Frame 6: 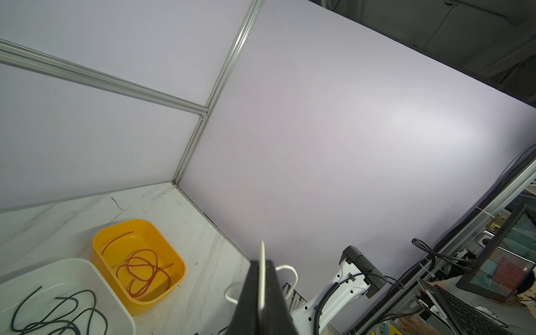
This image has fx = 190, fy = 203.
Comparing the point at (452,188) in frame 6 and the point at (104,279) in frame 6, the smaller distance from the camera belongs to the point at (104,279) in frame 6.
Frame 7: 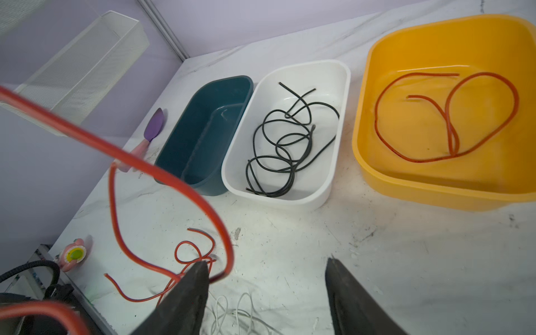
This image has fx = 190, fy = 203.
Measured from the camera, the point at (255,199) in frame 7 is 9.3 inches away.
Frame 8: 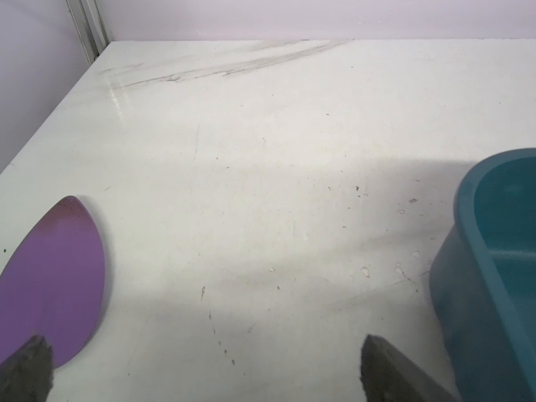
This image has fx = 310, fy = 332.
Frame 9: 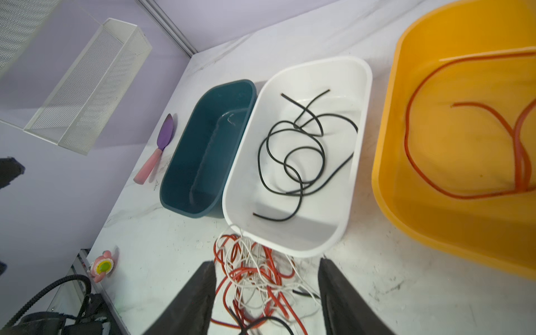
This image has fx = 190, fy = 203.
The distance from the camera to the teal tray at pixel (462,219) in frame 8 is 5.5 inches.
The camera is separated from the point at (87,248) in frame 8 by 7.2 inches.
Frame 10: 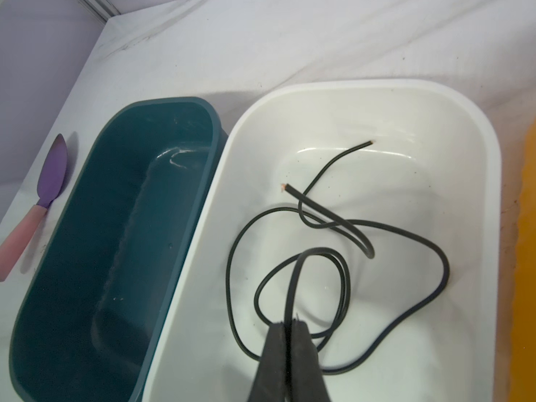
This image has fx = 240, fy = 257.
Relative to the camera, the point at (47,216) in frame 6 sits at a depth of 20.7 inches.
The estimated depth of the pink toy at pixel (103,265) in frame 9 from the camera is 16.4 inches.
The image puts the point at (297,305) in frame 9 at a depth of 8.7 inches.
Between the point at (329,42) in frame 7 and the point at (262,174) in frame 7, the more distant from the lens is the point at (329,42) in frame 7.
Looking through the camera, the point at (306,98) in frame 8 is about 12.0 inches away.
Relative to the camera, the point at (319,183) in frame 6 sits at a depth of 29.2 inches.
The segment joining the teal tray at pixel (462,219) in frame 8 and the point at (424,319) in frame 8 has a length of 2.6 inches.
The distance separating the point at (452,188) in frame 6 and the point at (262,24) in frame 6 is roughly 34.6 inches.
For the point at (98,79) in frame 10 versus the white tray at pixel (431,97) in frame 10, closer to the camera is the white tray at pixel (431,97) in frame 10.
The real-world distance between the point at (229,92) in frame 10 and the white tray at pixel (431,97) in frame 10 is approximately 9.1 inches.
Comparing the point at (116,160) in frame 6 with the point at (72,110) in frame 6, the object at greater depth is the point at (116,160) in frame 6.
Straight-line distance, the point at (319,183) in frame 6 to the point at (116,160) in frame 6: 29.9 inches.
